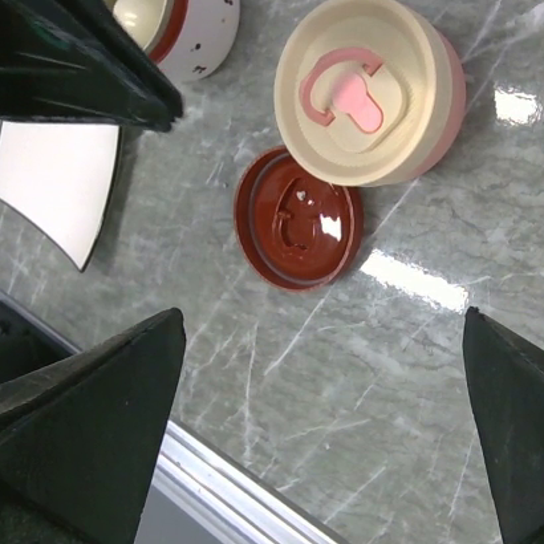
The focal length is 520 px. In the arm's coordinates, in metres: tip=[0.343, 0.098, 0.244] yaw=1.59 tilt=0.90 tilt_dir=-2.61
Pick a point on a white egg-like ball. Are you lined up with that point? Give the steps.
White egg-like ball: at (141, 9)
Where the gripper would land if lowered straight down: (516, 249)
Error right in the image ≈ -0.289 m
Error up in the image ≈ 0.184 m
Image right, in the arm's axes = (cos(yaw), sin(yaw)) = (cos(1.59), sin(1.59)) = (-0.019, 1.000)
Image up, in the arm's axes = (-sin(yaw), cos(yaw)) = (-1.000, -0.019)
Move = error right * image right + error up * image up = -0.289 * (-0.019, 1.000) + 0.184 * (-1.000, -0.019) = (-0.179, -0.292) m
Goal = tip + move = (0.343, 0.098) + (-0.179, -0.292) = (0.164, -0.194) m
Length of the move = sqrt((-0.179)^2 + (-0.292)^2) = 0.342 m
Lined up (within 0.02 m)? 0.342 >= 0.02, so no
